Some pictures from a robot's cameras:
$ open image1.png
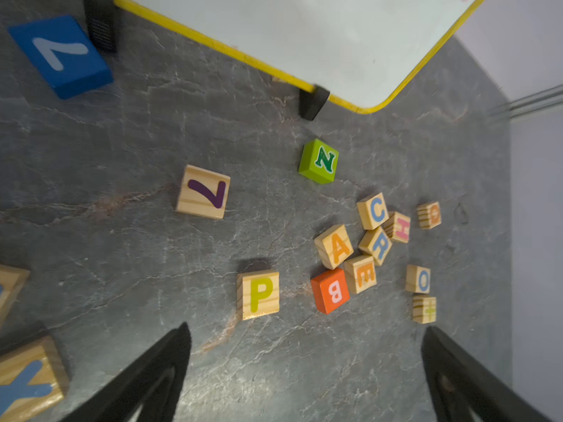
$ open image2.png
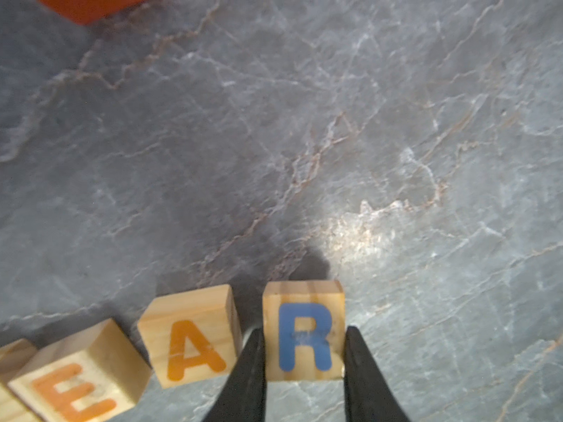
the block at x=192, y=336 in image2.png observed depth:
8.7cm
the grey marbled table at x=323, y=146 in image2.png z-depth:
8.6cm
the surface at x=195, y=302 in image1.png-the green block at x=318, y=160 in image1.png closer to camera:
the surface at x=195, y=302 in image1.png
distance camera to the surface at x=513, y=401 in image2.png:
13.9cm
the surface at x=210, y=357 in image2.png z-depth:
9.1cm
